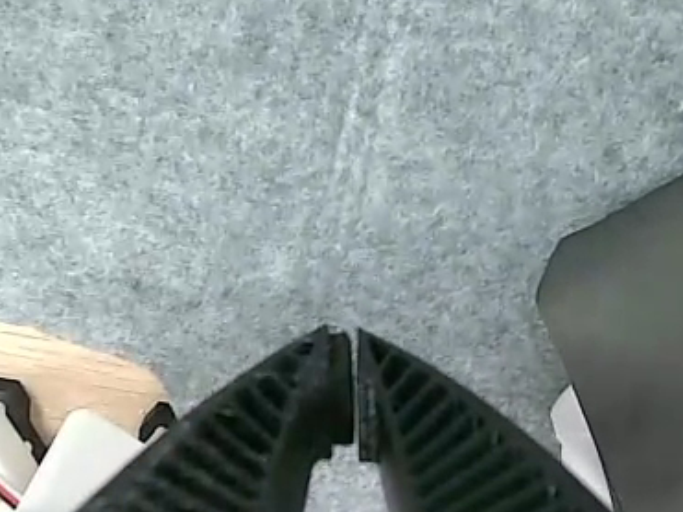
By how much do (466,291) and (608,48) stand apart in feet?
0.26

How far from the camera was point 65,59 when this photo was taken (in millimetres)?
220

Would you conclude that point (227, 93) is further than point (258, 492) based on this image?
Yes

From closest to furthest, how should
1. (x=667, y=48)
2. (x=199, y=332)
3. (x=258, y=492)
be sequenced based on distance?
(x=258, y=492)
(x=667, y=48)
(x=199, y=332)

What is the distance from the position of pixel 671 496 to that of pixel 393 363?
0.459 feet

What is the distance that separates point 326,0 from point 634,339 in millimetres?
119

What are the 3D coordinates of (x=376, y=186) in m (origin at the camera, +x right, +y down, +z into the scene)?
(0.010, -0.019, 0.229)

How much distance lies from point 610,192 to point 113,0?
14.0cm

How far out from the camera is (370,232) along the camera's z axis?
234 millimetres

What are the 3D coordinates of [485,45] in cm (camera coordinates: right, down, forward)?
(3.7, -5.4, 21.3)

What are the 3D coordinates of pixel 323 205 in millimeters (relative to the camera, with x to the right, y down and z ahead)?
(-5, -14, 232)

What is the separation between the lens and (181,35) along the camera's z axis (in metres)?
0.21

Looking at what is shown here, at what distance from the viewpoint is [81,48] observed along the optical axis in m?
0.22

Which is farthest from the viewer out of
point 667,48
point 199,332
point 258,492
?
point 199,332

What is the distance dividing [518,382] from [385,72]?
0.10 m

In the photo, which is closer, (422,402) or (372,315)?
(422,402)

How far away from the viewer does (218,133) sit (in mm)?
225

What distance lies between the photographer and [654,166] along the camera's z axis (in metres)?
0.22

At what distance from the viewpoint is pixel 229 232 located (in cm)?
23.6

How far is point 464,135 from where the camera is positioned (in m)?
0.22

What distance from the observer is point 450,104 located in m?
0.22

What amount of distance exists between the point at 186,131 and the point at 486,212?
8.4cm
